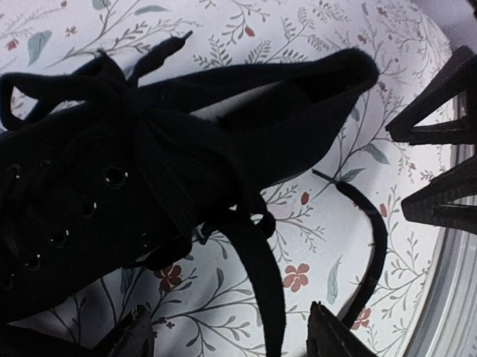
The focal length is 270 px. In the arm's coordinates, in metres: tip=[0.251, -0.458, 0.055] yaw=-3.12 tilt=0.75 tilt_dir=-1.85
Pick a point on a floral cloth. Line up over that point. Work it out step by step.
Floral cloth: at (201, 301)
Spot straight below the gripper: (209, 301)
Offset right in the picture ≈ -0.004 m
Offset up in the picture ≈ 0.000 m
Picture right, in the arm's axes = (cos(yaw), sin(yaw)) = (cos(-3.12), sin(-3.12)) = (-1.000, -0.022)
Picture up, in the arm's axes = (-sin(yaw), cos(yaw)) = (0.022, -1.000)
Move = offset right × picture right + offset up × picture up = -0.004 × (-1.000, -0.022) + 0.000 × (0.022, -1.000) = (0.004, 0.000) m
New position = tip + move = (0.251, -0.458) + (0.004, 0.000) = (0.255, -0.458) m
Length of the move = √(0.004² + 0.000²) = 0.004 m
Lined up already (within 0.02 m)? 0.004 < 0.02, so yes
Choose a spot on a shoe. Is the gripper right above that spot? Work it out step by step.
Shoe: at (105, 182)
Spot straight below the gripper: (209, 301)
Offset right in the picture ≈ -0.047 m
Offset up in the picture ≈ 0.049 m
Picture right, in the arm's axes = (cos(yaw), sin(yaw)) = (cos(-3.12), sin(-3.12)) = (-1.000, -0.022)
Picture up, in the arm's axes = (-sin(yaw), cos(yaw)) = (0.022, -1.000)
Move = offset right × picture right + offset up × picture up = -0.047 × (-1.000, -0.022) + 0.049 × (0.022, -1.000) = (0.048, -0.048) m
New position = tip + move = (0.251, -0.458) + (0.048, -0.048) = (0.299, -0.506) m
Length of the move = √(0.048² + (-0.048)²) = 0.068 m
Lined up (within 0.02 m)? 0.068 ≥ 0.02, so no
